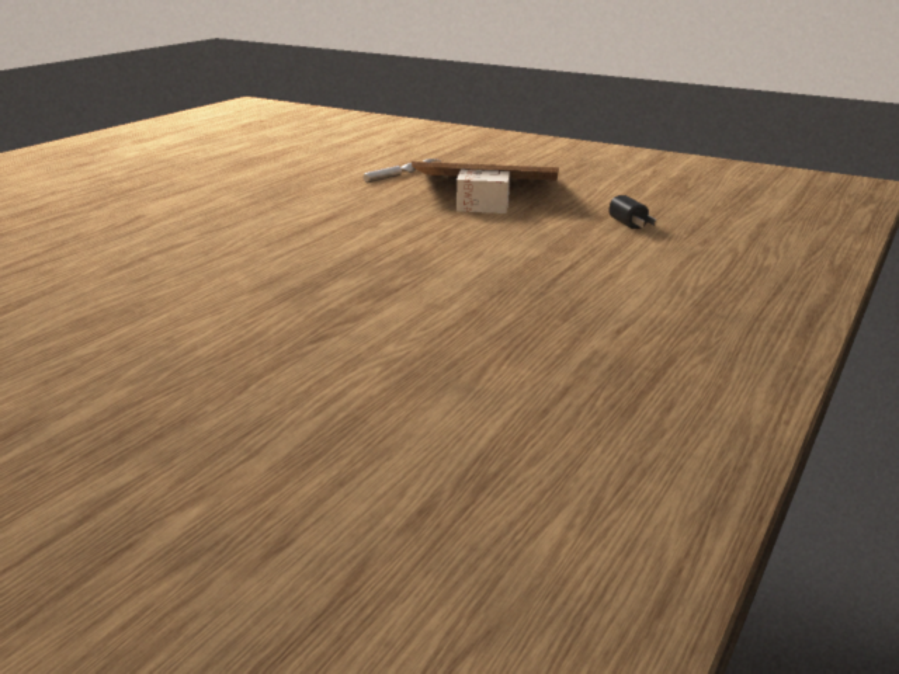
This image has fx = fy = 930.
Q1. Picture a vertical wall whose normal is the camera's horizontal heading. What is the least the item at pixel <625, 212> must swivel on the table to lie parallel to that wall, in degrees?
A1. roughly 71°

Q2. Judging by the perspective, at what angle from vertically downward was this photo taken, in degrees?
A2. roughly 65°

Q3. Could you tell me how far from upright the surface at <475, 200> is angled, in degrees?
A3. roughly 0°

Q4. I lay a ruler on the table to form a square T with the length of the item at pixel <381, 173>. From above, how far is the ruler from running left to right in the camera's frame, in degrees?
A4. roughly 45°

